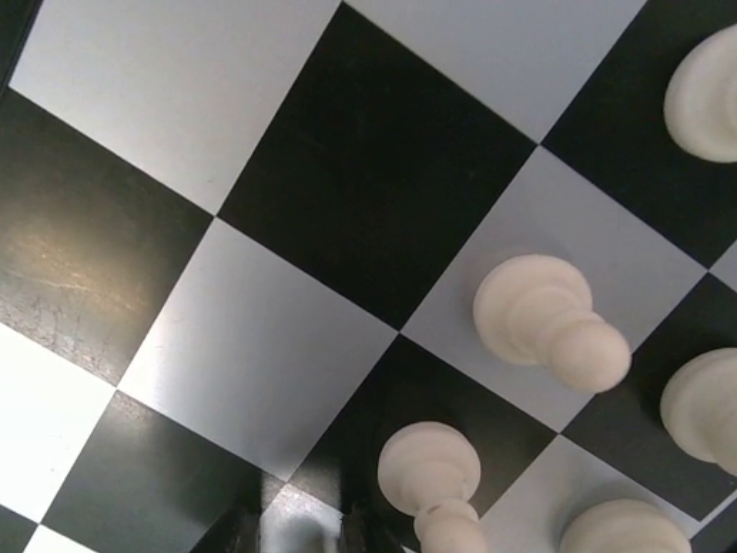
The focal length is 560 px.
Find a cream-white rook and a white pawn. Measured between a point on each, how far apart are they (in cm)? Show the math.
Cream-white rook: at (707, 398), depth ~ 7.9 cm
White pawn: at (536, 319), depth ~ 6.9 cm
Offset in the image plane ~ 3.1 cm
Depth offset = 7.9 - 6.9 = 1.0 cm
Straight-line distance = sqrt(offset in the image plane**2 + depth offset**2) = sqrt(3.1**2 + 1.0**2) = 3.3 cm
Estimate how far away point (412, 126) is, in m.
0.073
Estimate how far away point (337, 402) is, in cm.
8.7
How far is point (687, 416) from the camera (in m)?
0.081
